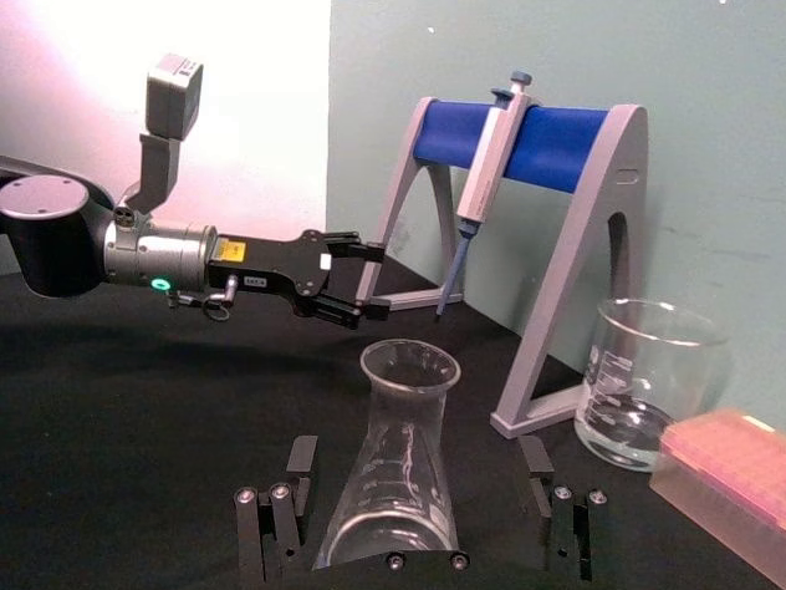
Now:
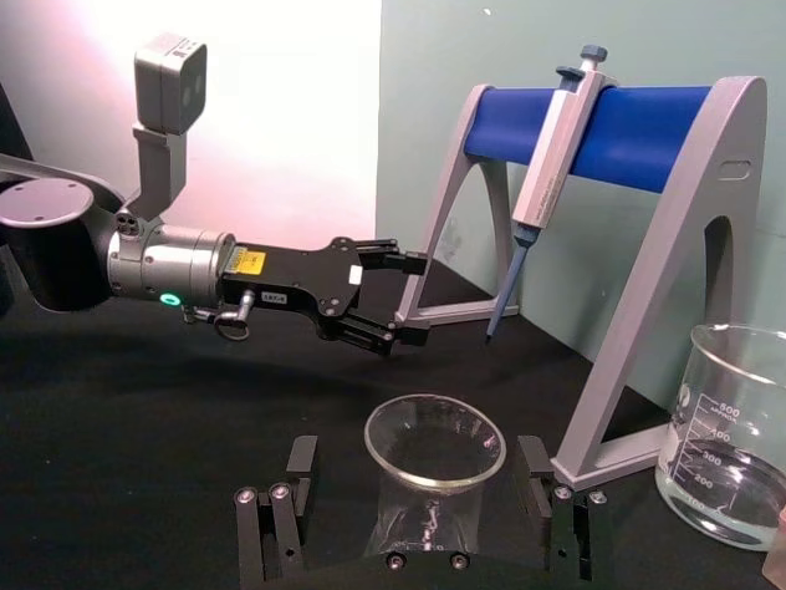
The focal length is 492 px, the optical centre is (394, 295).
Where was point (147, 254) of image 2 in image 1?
[141, 244]
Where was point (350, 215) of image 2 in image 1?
[302, 212]
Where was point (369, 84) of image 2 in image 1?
[319, 88]
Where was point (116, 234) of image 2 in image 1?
[112, 226]
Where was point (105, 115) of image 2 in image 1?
[52, 111]
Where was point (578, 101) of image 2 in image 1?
[509, 117]
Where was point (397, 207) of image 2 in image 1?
[347, 205]
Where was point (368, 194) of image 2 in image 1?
[319, 193]
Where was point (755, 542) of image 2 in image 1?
[645, 465]
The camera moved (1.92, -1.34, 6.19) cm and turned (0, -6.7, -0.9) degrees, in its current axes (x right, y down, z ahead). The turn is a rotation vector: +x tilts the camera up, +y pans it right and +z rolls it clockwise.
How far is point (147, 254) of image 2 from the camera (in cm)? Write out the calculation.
In image 1: (141, 244)
Lens distortion: small
With the camera's turn undone = (141, 244) rotated by (0, 6.7, 0.9) degrees = (211, 243)
Parallax in x = 211 - 147 = 64 px
Pixels from centre = 211 - 394 = -183 px
Depth = (focal length * move right - pixels from centre * move ahead) / parallax = (492 * 1.92 - (-183) * 6.19) / 64 = (944.64 - (-1132.77)) / 64 = 2077.41 / 64 = 32.5 cm
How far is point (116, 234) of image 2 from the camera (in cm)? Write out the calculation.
In image 1: (112, 226)
Lens distortion: small
With the camera's turn undone = (112, 226) rotated by (0, 6.7, 0.9) degrees = (185, 226)
Parallax in x = 185 - 116 = 69 px
Pixels from centre = 185 - 394 = -209 px
Depth = (focal length * move right - pixels from centre * move ahead) / parallax = (492 * 1.92 - (-209) * 6.19) / 69 = (944.64 - (-1293.71)) / 69 = 2238.35 / 69 = 32.4 cm
